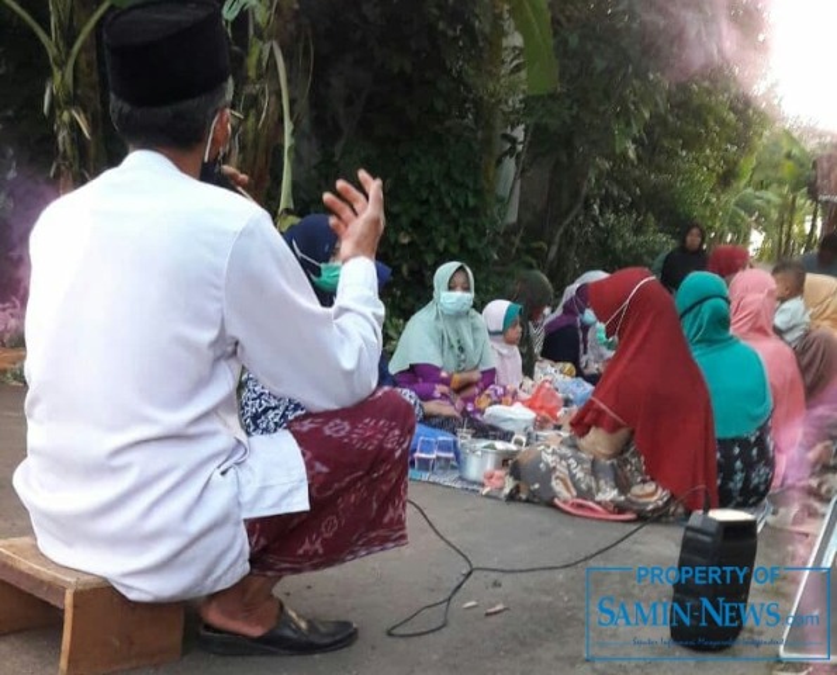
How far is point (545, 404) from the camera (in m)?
6.020
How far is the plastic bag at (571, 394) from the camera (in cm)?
663.3
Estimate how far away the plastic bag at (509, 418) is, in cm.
551.2
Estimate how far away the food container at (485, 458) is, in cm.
479.7
